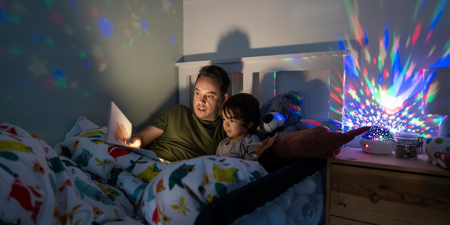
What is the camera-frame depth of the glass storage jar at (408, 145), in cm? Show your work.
Edges: (395, 142), (423, 142)
Actual size across the line of sight ≈ 12.5 cm
Size in pixels = 423 − 395 = 28 px
Focal length ≈ 280 px
Depth = focal length × actual size / size in pixels = 280 × 12.5 / 28 = 125.0 cm
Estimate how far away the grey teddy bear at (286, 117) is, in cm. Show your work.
Edges: (259, 120), (303, 103)
Actual size across the line of sight ≈ 24.3 cm
Size in pixels = √((303 − 259)² + (120 − 103)²) = 47 px
Depth = focal length × actual size / size in pixels = 280 × 24.3 / 47 = 144.8 cm
